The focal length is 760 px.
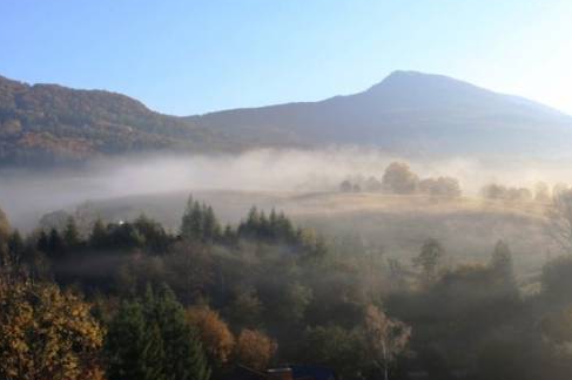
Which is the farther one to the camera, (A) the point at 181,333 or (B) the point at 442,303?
(B) the point at 442,303

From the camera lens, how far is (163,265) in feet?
256

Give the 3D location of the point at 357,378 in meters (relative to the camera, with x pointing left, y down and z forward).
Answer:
(-5.71, 15.02, 60.16)

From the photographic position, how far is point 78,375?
2681 cm

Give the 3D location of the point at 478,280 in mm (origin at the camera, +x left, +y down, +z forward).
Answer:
(-18175, 8634, 70390)

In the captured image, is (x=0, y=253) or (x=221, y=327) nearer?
(x=221, y=327)

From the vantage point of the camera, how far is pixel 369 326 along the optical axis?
61.3 meters

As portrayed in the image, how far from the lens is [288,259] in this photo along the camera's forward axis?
258 ft

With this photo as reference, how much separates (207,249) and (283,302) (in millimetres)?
12584

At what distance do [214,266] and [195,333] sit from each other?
19853 mm

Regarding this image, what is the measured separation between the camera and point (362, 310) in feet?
229

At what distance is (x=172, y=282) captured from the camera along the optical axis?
75900 millimetres

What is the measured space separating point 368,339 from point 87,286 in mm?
30277

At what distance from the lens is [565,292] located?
66941 millimetres

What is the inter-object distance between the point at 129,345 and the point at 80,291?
20.3 metres

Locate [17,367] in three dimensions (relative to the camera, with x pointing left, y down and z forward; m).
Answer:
(8.53, 5.72, 25.50)

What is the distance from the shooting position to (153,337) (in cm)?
5346

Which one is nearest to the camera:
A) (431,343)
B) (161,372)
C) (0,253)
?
(161,372)

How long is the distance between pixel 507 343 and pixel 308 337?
53.5 feet

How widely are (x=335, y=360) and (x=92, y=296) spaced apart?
2380 cm

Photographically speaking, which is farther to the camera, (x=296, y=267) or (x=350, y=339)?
(x=296, y=267)

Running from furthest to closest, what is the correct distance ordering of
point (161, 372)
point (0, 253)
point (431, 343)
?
1. point (0, 253)
2. point (431, 343)
3. point (161, 372)

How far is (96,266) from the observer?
8028 centimetres
